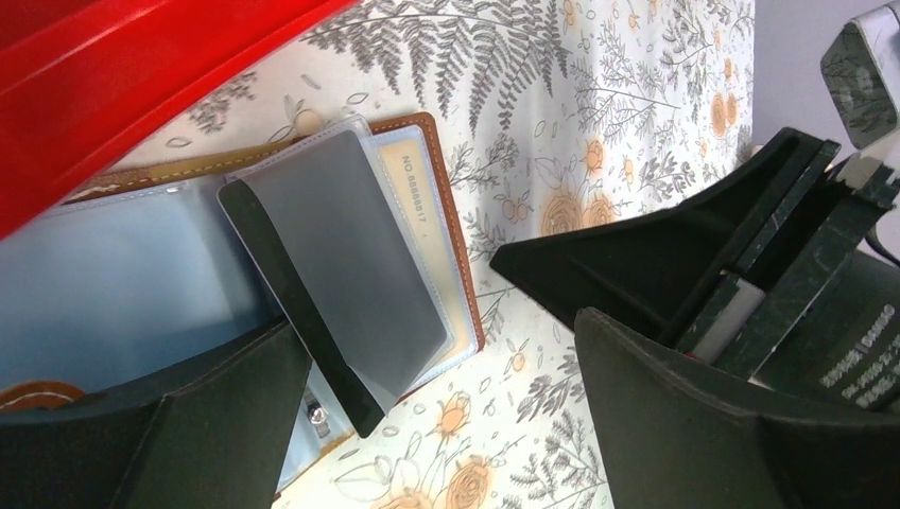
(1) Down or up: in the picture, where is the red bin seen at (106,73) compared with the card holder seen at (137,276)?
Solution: Up.
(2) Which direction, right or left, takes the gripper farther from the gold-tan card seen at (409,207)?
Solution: Right.
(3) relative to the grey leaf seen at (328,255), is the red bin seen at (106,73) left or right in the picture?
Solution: Left.
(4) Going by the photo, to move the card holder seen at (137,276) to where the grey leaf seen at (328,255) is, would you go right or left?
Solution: Right.
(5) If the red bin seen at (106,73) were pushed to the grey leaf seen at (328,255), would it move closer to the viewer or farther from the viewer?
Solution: Farther.
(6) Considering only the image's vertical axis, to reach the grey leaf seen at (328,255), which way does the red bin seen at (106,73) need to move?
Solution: Down.
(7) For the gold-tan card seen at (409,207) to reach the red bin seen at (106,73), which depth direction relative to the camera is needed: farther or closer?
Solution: Closer.
